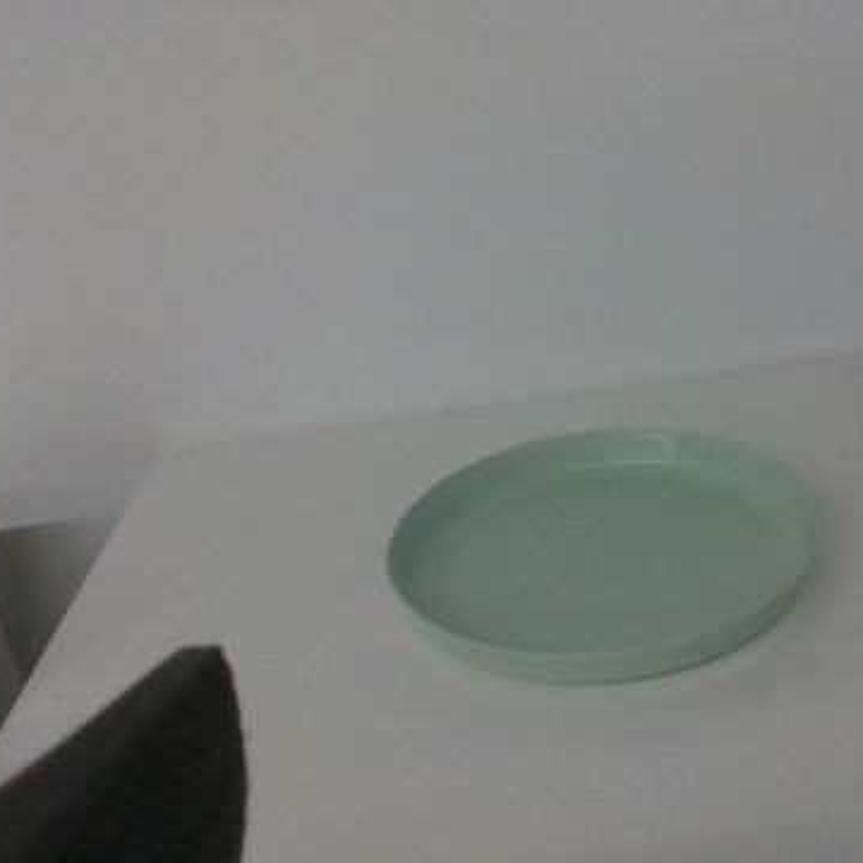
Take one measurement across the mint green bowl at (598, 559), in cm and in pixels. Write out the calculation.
Real size ≈ 17.7 cm
Opposite edges: (389, 556), (811, 556)
Size in pixels = 811 − 389 = 422 px
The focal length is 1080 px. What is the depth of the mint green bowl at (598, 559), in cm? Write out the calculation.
Distance = focal length × real size ÷ size in pixels = 1080 × 17.7 ÷ 422 = 45.3 cm
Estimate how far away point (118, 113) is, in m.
0.553
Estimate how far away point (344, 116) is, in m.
0.558
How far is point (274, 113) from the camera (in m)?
0.556
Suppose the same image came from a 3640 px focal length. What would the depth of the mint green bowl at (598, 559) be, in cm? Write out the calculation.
Distance = focal length × real size ÷ size in pixels = 3640 × 17.7 ÷ 422 = 152.7 cm
